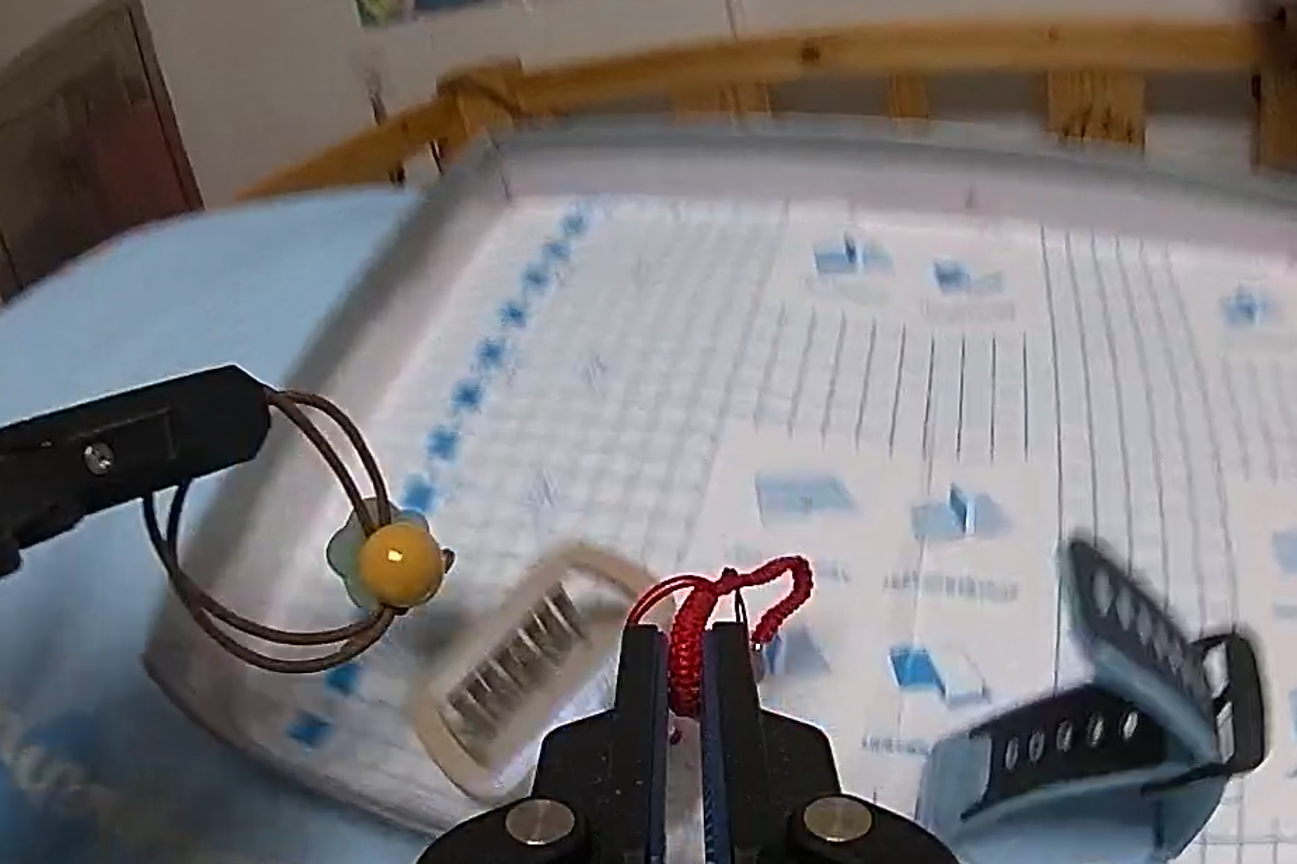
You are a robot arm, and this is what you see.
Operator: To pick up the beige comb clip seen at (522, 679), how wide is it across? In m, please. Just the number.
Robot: 0.028
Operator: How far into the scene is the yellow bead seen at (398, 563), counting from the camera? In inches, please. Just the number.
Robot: 6.8
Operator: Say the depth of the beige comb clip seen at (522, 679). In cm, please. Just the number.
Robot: 18.6
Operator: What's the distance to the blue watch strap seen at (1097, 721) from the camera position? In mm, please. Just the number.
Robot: 128
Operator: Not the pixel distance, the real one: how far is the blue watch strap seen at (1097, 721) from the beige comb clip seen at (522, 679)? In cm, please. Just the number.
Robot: 12.1
